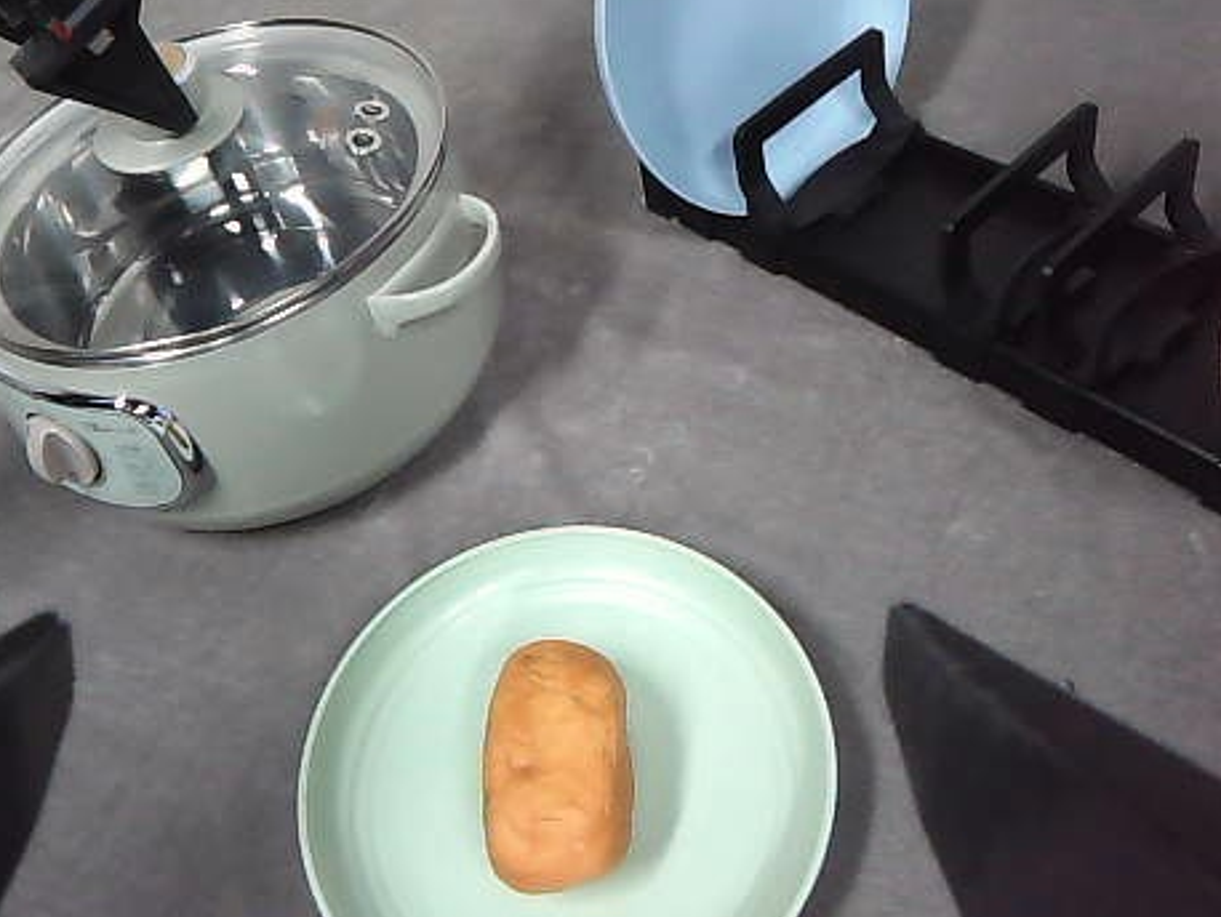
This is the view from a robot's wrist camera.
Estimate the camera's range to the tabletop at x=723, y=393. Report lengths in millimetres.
It's about 581 mm away.
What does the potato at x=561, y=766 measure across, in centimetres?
Something like 5.1 cm.
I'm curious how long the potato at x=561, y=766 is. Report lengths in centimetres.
My estimate is 8.7 cm.
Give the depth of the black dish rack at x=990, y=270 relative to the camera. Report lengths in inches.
The camera is 22.7 in from the black dish rack at x=990, y=270.
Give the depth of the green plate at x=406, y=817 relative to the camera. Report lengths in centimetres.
Estimated at 46.2 cm.
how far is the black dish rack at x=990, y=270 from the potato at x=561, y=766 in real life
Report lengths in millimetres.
Estimated: 325 mm.
